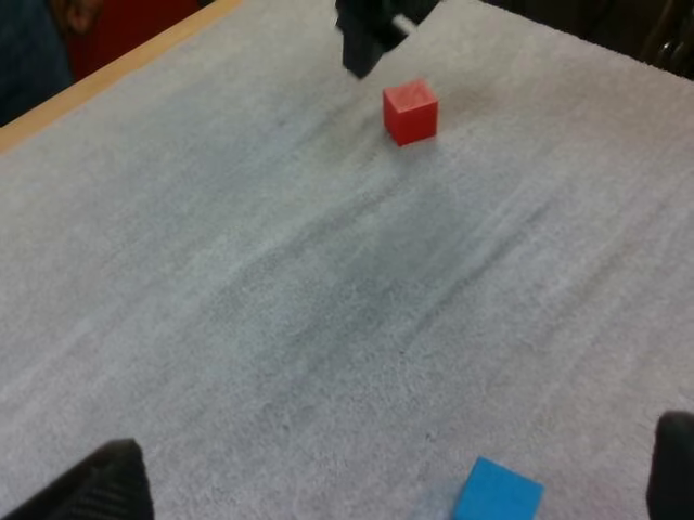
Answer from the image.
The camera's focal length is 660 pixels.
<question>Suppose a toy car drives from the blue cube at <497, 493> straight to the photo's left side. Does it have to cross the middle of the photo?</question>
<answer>yes</answer>
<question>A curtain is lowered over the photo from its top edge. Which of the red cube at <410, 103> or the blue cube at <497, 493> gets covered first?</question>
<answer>the red cube</answer>
